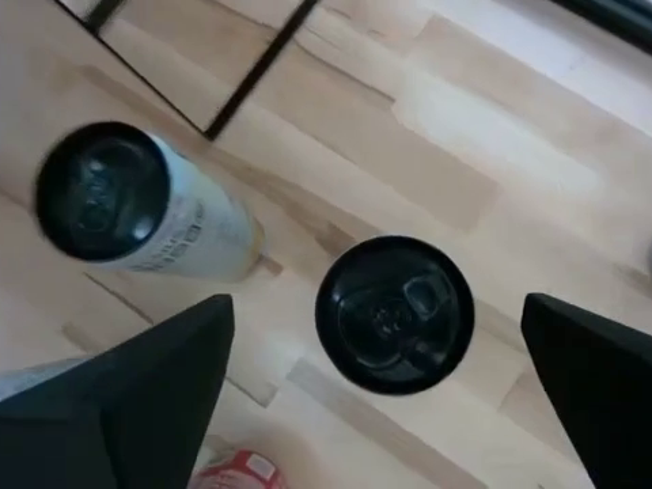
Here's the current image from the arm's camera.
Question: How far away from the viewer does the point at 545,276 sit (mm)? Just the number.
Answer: 293

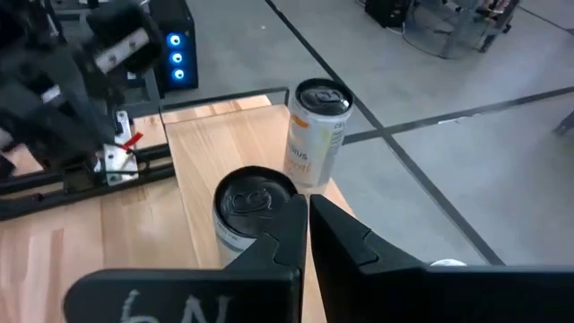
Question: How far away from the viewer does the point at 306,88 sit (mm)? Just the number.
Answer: 271

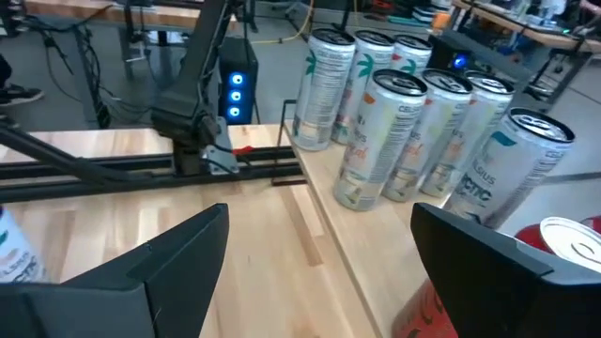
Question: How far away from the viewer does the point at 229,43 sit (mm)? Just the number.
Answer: 2076

